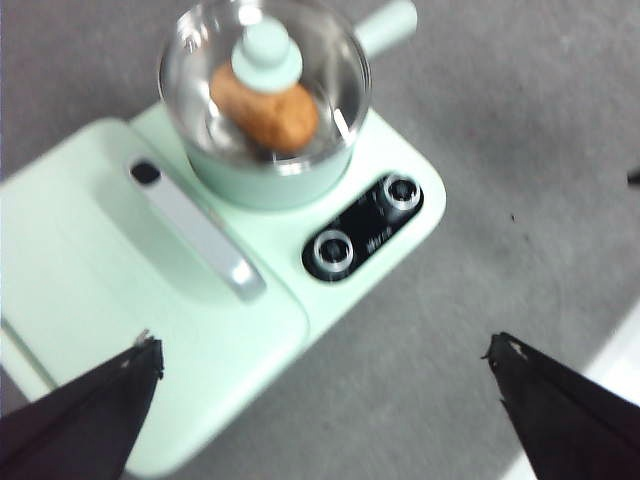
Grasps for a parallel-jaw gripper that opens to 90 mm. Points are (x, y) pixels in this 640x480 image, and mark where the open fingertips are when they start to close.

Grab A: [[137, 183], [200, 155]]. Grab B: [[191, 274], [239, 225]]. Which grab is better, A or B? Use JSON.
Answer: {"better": "B", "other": "off_balance"}

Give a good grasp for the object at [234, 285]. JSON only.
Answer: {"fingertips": [[175, 254], [225, 213]]}

